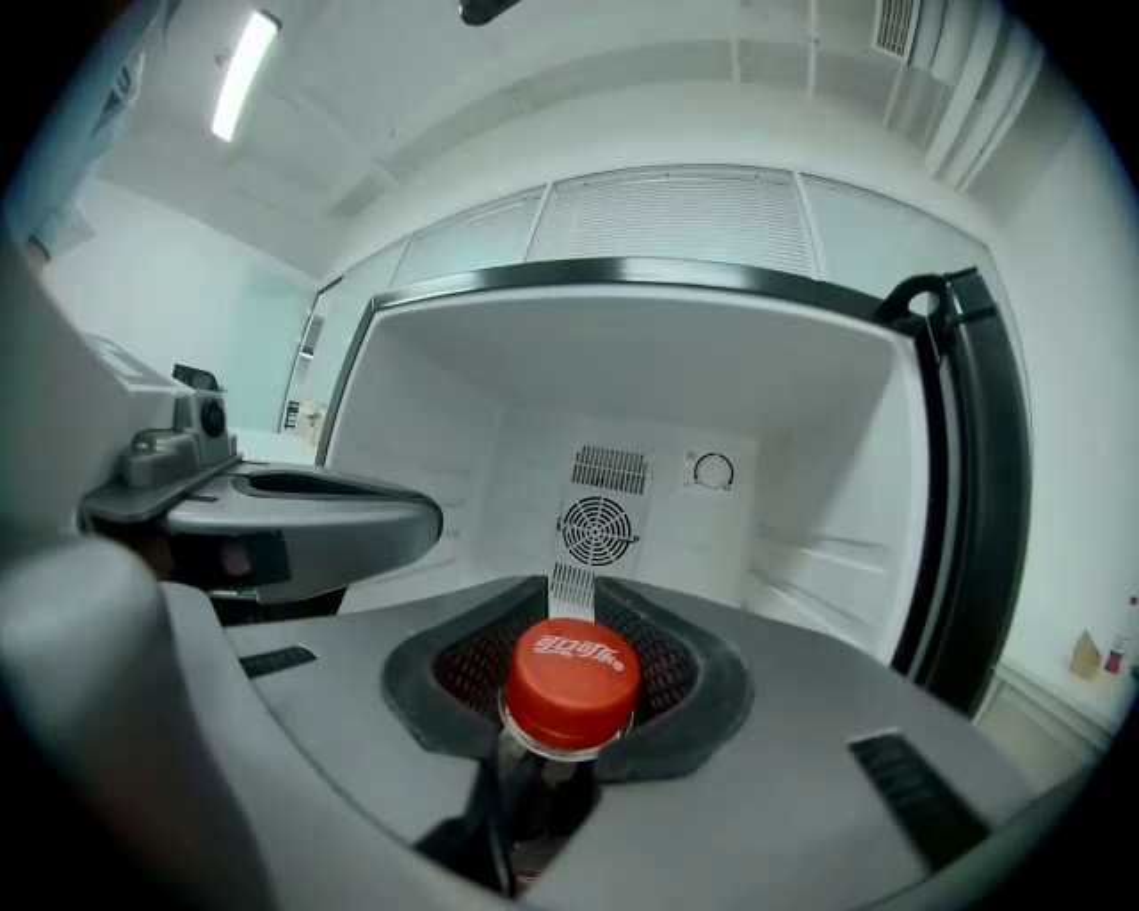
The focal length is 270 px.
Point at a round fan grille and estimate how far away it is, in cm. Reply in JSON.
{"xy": [598, 536], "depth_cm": 31.1}
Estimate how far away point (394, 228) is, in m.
1.549
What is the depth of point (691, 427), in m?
0.298
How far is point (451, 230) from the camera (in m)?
1.231
